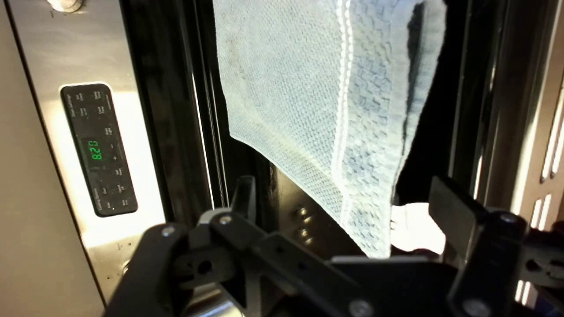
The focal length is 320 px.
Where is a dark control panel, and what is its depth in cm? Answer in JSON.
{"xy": [103, 132], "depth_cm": 56.9}
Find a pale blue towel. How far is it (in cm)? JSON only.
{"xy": [299, 92], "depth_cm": 29.6}
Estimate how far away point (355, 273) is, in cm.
9.1
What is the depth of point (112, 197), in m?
0.606
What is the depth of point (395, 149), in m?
0.198
